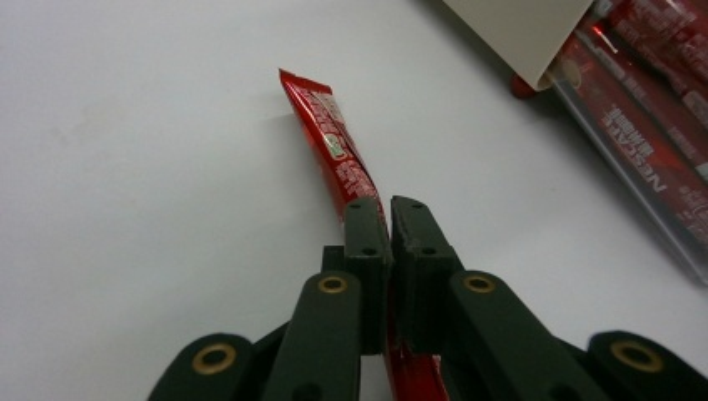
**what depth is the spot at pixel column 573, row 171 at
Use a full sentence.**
From the lens, the spot at pixel column 573, row 171 is about 17.6 cm away.

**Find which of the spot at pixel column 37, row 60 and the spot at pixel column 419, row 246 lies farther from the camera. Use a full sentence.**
Of the spot at pixel column 37, row 60 and the spot at pixel column 419, row 246, the one farther from the camera is the spot at pixel column 37, row 60.

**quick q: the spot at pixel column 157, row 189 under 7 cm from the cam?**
no

